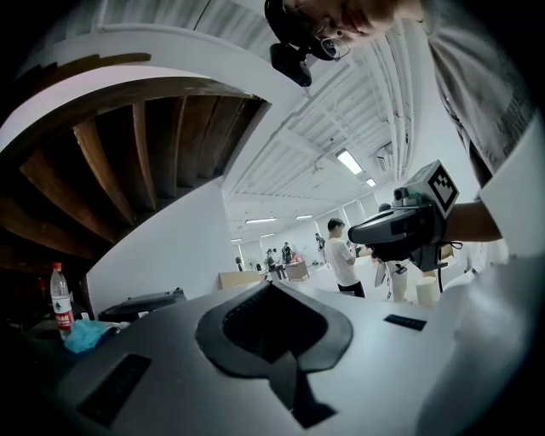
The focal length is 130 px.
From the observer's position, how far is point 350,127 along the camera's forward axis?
1530 millimetres

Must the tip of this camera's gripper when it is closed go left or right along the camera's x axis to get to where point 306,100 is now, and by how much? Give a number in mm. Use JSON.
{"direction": "right", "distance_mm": 304}

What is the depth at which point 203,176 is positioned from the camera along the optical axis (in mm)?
1549

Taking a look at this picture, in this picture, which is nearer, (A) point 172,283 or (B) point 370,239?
(B) point 370,239

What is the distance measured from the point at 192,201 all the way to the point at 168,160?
2.312ft

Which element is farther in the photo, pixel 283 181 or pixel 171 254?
pixel 283 181

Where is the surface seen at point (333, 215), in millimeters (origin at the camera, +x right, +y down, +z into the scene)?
(2441, -99, 4757)

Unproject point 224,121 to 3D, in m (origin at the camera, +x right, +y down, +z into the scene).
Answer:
(-0.407, -0.848, 0.930)

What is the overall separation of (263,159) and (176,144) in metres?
1.36

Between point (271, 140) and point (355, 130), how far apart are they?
148.9 centimetres

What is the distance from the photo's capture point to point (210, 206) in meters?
1.61

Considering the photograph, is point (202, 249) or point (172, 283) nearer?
point (172, 283)

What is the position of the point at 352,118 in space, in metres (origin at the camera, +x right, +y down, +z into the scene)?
(1.164, -1.420, 1.376)

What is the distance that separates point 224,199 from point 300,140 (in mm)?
1625

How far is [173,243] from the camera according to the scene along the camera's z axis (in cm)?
118.8

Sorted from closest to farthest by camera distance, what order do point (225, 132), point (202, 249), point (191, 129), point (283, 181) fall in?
1. point (191, 129)
2. point (225, 132)
3. point (202, 249)
4. point (283, 181)

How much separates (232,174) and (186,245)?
1075 mm

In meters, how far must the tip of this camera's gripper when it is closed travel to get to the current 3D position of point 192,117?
1.11

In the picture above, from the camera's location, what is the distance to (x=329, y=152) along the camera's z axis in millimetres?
1907

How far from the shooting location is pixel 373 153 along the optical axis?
227.0 cm

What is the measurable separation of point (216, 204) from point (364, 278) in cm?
326.9

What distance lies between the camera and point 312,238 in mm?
4844

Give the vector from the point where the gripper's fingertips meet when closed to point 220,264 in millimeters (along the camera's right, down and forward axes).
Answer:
(-625, 515, 1370)

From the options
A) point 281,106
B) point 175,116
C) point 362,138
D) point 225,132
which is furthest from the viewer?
point 362,138

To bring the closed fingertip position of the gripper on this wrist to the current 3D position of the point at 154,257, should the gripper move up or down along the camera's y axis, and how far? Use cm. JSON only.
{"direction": "down", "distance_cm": 34.8}

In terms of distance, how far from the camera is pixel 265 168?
83.32 inches

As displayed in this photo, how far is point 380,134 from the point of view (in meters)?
1.70
